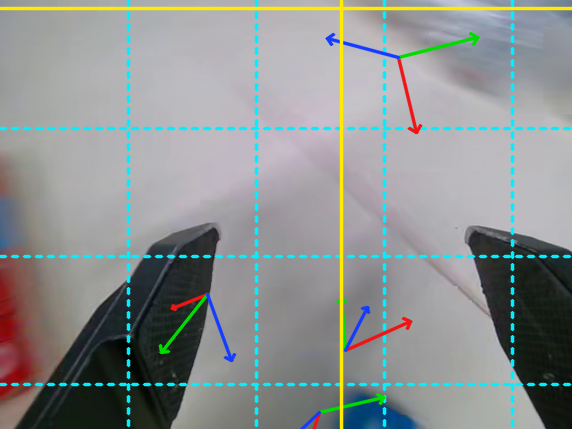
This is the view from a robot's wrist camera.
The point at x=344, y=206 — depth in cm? Its depth is about 19.9 cm.
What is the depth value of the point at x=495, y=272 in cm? About 8.7 cm from the camera.
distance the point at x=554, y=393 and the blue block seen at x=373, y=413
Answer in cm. Looks like 7.5 cm.
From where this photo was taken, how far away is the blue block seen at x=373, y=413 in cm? I'd say 12.8 cm.
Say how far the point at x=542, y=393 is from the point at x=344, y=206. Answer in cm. Best guess: 13.6 cm.
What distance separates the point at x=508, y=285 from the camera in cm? The camera is 8.1 cm from the point at x=508, y=285.
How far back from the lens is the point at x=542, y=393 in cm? It's 7.0 cm away.
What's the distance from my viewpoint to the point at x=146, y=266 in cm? The camera is 6.9 cm from the point at x=146, y=266.
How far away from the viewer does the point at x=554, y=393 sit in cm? I'd estimate 6.7 cm.
